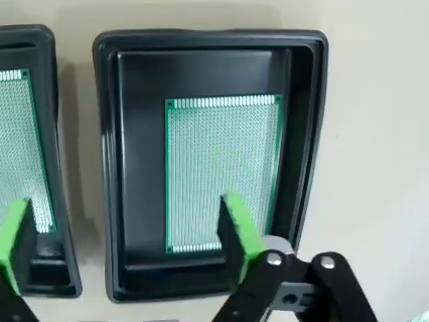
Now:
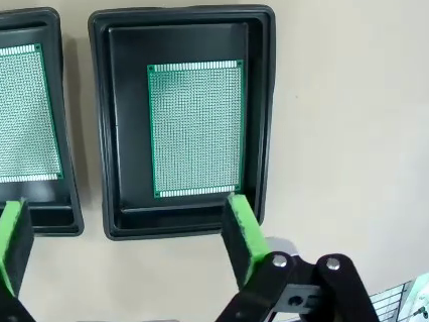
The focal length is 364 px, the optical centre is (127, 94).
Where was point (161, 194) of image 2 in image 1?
[174, 249]
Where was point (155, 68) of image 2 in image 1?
[175, 103]
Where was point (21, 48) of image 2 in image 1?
[4, 74]
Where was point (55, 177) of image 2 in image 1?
[47, 229]
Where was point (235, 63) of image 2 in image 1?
[272, 98]
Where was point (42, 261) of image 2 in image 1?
hidden
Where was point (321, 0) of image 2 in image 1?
[370, 23]
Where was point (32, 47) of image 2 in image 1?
[18, 74]
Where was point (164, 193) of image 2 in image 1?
[178, 247]
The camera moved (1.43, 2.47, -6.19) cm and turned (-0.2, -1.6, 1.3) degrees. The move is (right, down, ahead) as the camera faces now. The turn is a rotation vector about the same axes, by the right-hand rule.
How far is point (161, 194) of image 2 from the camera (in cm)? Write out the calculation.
Same point in image 1: (174, 249)
Lens distortion: too large to triangulate
Depth by eye ≈ 31.8 cm
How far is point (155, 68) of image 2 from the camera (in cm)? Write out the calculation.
Same point in image 1: (175, 103)
Lens distortion: small
With the camera's turn undone = (175, 103) rotated by (0.2, 1.6, -1.3) degrees = (186, 101)
Parallax in y = 101 - 68 = 33 px
Pixels from centre = 101 - 94 = 7 px
Depth = (focal length × move down - pixels from centre × move ahead) / parallax = (364 × 2.47 - 7 × (-6.19)) / 33 = (899.08 - (-43.33)) / 33 = 942.41 / 33 = 28.6 cm
